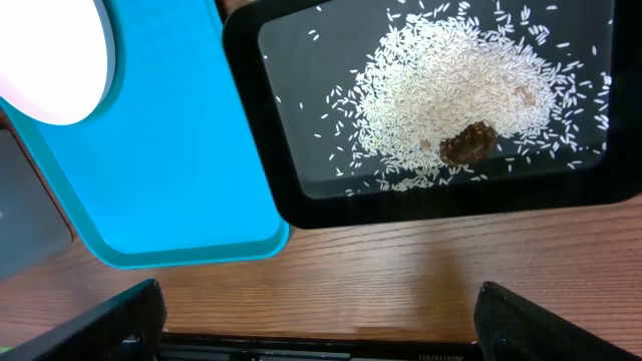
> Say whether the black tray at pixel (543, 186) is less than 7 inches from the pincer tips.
No.
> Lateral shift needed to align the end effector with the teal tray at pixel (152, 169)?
Roughly 7.4 inches to the left for the teal tray at pixel (152, 169).
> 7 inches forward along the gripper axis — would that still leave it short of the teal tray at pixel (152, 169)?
Yes.
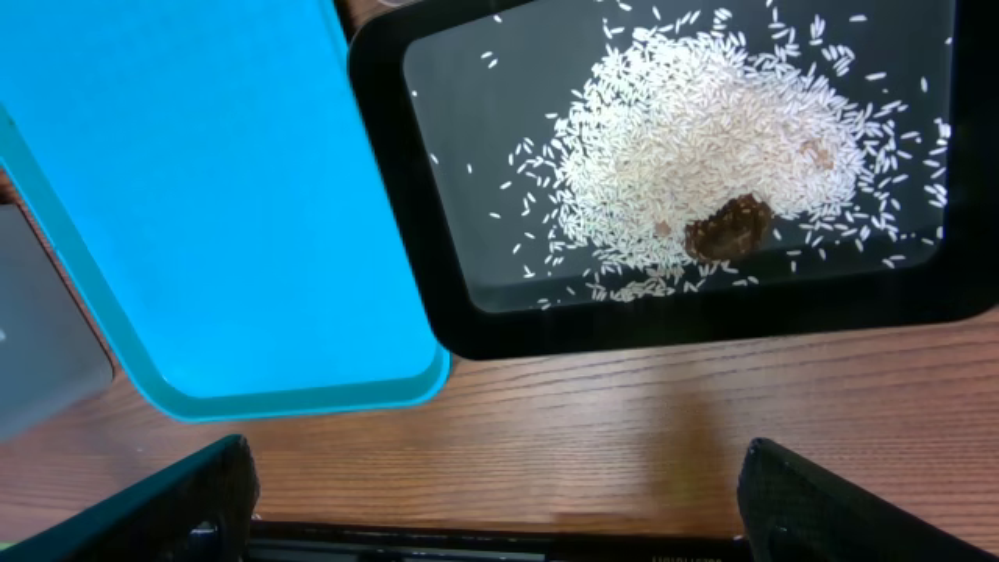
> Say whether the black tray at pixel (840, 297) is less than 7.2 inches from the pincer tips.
No.
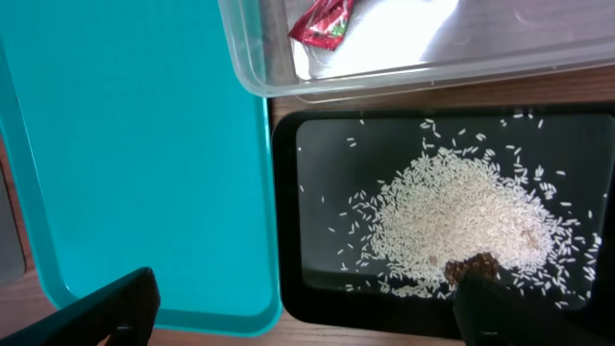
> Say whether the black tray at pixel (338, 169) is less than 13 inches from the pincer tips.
Yes.
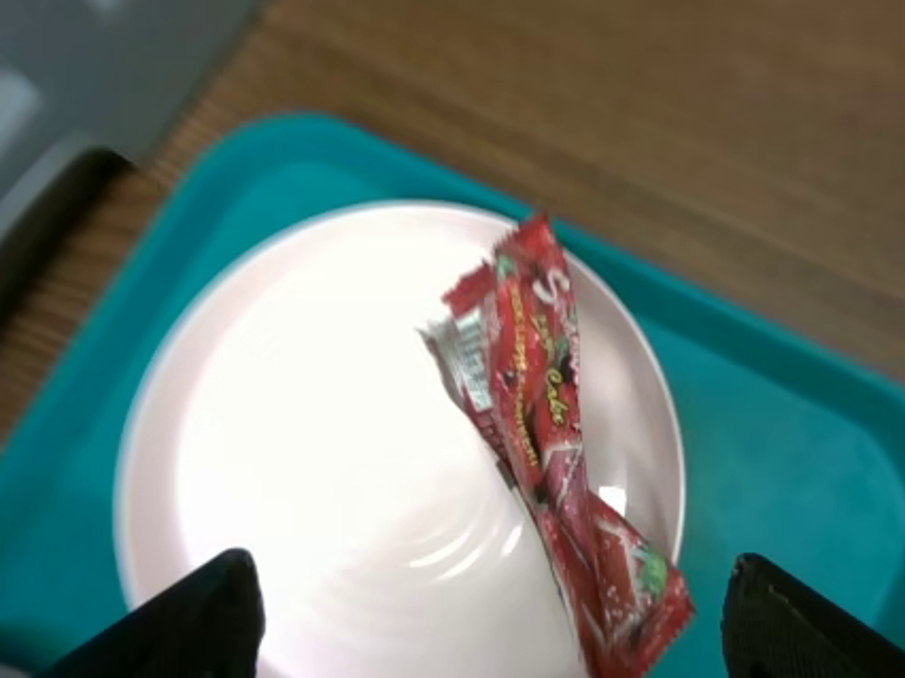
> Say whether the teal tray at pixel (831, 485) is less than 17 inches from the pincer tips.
Yes.
